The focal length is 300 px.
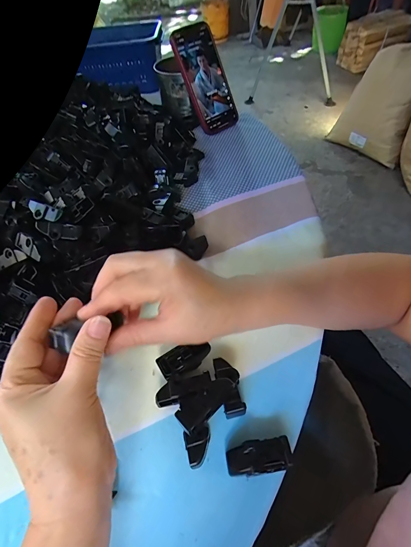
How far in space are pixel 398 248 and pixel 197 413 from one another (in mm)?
1591

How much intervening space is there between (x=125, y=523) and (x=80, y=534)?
80 mm

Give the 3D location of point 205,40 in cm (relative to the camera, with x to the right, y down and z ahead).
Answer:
(0.0, -39.3, 51.3)

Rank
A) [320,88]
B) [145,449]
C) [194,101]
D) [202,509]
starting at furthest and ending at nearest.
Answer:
[320,88], [194,101], [145,449], [202,509]

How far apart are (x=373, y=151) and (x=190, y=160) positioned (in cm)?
169.9

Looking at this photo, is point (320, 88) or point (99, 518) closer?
point (99, 518)

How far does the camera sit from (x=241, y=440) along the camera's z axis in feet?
0.809

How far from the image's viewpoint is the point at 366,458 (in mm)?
419

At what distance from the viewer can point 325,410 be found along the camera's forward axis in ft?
1.568

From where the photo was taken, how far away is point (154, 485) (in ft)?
0.768

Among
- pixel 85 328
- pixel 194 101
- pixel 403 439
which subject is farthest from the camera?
pixel 194 101

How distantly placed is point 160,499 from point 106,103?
56.2cm

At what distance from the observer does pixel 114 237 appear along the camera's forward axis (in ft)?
1.104

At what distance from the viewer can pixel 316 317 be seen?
0.914 ft

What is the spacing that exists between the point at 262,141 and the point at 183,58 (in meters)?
0.188

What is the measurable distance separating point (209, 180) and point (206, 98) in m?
0.173

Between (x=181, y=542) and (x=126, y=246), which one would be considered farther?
(x=126, y=246)

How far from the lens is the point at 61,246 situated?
1.015 ft

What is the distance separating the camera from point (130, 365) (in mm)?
293

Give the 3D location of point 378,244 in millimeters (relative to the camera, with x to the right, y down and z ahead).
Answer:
(834, -140, 1467)

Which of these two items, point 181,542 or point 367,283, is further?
point 367,283

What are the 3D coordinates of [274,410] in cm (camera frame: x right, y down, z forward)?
(6.0, 11.9, 26.4)

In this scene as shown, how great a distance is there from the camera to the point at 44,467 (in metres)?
0.159
